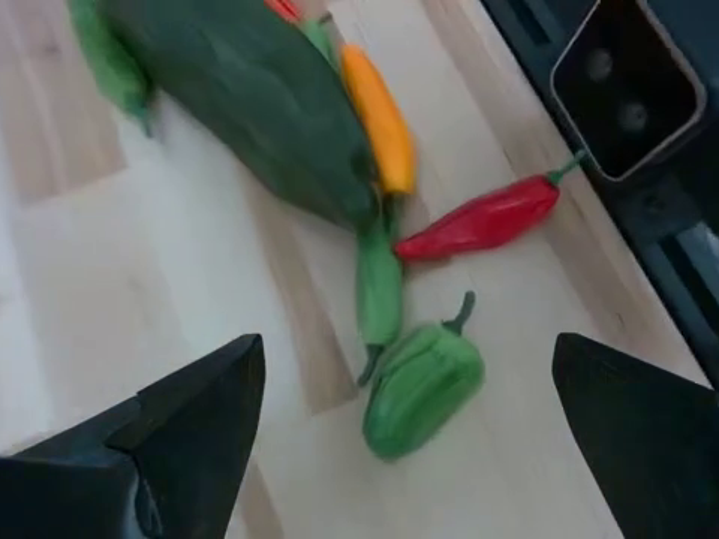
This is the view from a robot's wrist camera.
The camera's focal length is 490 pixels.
What is the remaining forward travel for the fingers to reach the small lumpy green plastic pepper at column 430, row 372?
Answer:
About 1.5 cm, forward only.
Next target the red chili at column 501, row 214: what gripper-frame move gets the fingertips there?
Answer:
Looks like 3.1 cm right, 2.2 cm up and 4.9 cm forward.
To point directly at the small lumpy green plastic pepper at column 430, row 372, which way does the arm need to shift in the wrist camera view, upward or downward?
Answer:
Should be down.
